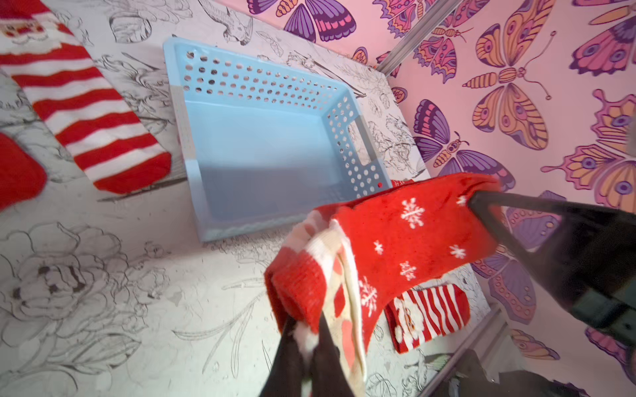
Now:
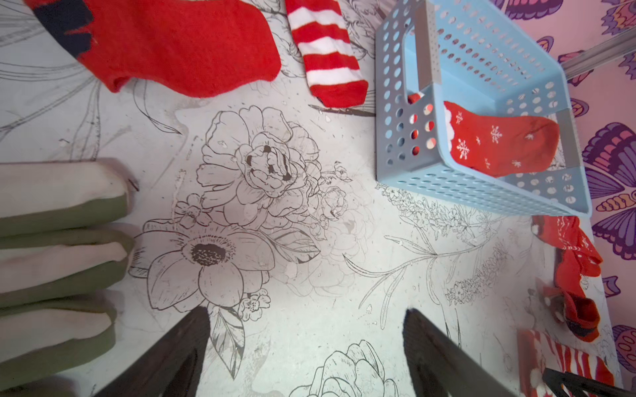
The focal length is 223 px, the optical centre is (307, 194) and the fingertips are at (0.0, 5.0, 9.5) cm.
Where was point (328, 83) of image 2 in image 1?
[115, 172]
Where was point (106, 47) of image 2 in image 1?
out of view
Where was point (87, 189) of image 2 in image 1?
out of view
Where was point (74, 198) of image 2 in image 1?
out of view
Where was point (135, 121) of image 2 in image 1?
out of view
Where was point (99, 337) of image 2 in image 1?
out of view
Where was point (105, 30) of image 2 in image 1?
out of view
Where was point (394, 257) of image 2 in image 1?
[237, 303]
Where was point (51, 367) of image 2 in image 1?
out of view
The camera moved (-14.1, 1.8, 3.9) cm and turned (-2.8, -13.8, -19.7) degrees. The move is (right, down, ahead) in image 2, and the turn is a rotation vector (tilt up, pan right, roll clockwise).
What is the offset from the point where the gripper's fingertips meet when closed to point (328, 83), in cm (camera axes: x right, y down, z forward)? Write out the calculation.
Same point in image 1: (115, 172)
Lens distortion: small
Corrected for the turn = (115, 172) rotated by (2.8, 13.8, 19.7) degrees = (208, 118)
Shift in x = 208 − 328 = -120 px
Pixels from centre = 208 − 307 = -99 px
Depth = (focal length × move right − pixels from centre × move ahead) ÷ shift = (223 × (-14.1) − (-99) × 3.9) ÷ (-120) = (-3144.3 − (-386.1)) ÷ (-120) = -2758.2 ÷ (-120) = 23.0 cm
Right of the camera ≈ 2.2 cm
Down from the camera ≈ -10.7 cm
From the fingertips = (right, down, depth) − fingertips = (2.2, -10.7, 23.0) − (0.0, 5.0, 9.5) = (2.2, -15.7, 13.5) cm
Between the fingers? no
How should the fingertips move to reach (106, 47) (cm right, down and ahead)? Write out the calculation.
Same point in image 1: out of view, so can't triangulate
Depth by eye ≈ 13.2 cm
Right of the camera ≈ -11.9 cm
Down from the camera ≈ -8.2 cm
From the fingertips = (right, down, depth) − fingertips = (-11.9, -8.2, 13.2) − (0.0, 5.0, 9.5) = (-11.9, -13.2, 3.7) cm
Between the fingers? no
